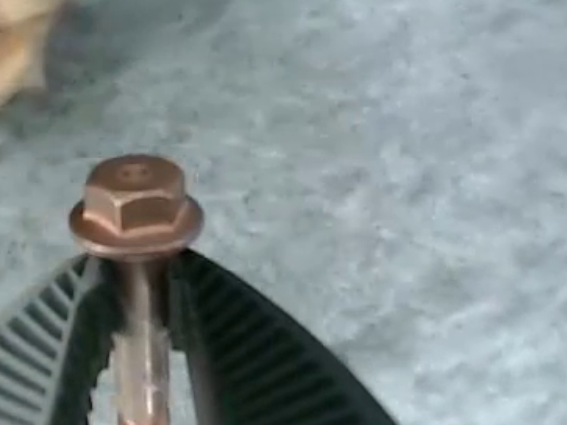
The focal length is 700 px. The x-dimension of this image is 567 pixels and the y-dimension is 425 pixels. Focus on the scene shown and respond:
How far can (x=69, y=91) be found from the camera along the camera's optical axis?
139mm

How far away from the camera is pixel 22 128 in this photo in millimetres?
140

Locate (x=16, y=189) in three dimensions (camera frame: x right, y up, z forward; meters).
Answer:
(-0.057, 0.005, 0.144)

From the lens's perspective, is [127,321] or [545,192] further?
[545,192]

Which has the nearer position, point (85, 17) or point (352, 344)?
point (85, 17)

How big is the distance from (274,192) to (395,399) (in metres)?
0.059

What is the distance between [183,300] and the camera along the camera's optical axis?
113mm

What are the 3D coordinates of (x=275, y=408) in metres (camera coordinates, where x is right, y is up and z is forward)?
(-0.001, -0.025, 0.092)

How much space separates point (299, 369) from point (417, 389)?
0.261ft

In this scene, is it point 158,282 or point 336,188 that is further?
point 336,188

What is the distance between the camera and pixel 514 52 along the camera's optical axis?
0.474 ft

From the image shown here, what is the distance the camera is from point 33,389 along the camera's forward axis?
0.092m

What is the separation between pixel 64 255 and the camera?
0.496 feet

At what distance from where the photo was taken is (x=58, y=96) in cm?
13.9

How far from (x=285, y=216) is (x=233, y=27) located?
0.042 metres

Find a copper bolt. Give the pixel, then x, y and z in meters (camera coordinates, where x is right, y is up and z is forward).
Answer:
[136, 211], at (-0.022, 0.000, 0.106)

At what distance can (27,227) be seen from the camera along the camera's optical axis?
0.485 ft
